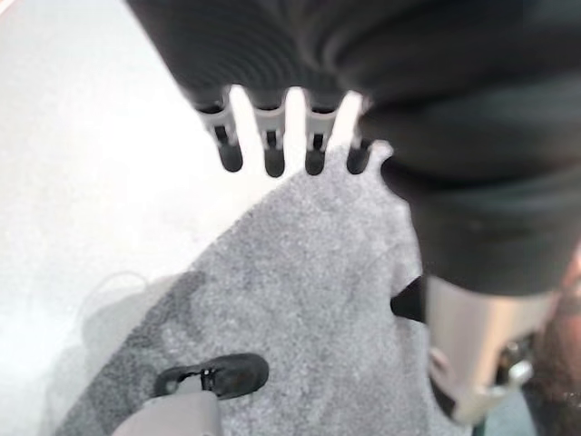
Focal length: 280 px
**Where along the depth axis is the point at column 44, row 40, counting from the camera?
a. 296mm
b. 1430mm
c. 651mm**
c

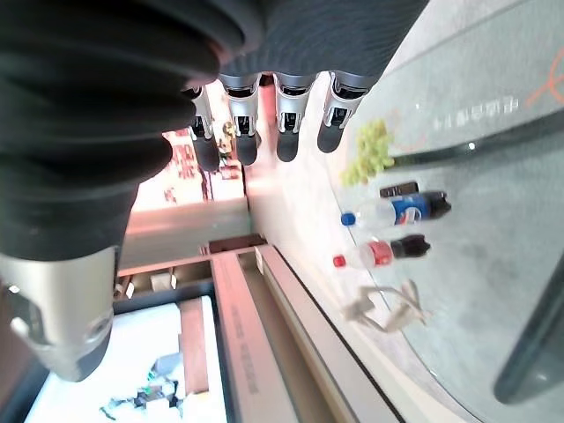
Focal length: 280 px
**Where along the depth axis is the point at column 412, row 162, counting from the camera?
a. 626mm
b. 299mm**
a

